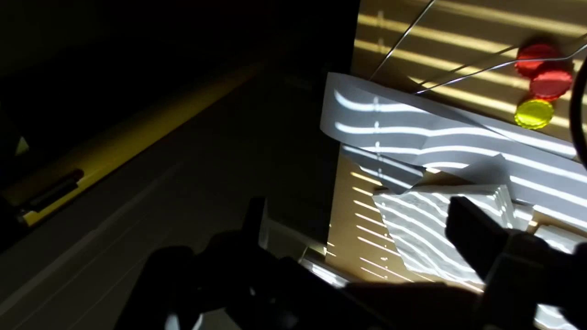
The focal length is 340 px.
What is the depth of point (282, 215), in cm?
78.4
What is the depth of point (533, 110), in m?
0.32
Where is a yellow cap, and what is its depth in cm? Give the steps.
Location: (534, 111)
Edge pixels: (534, 99), (534, 129)
Apparent size = 129 − 99 = 30 px
Real size ≈ 2.8 cm
Distance = focal length × real size / apparent size = 340 × 2.8 / 30 = 31.7 cm
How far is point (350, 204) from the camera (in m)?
0.53
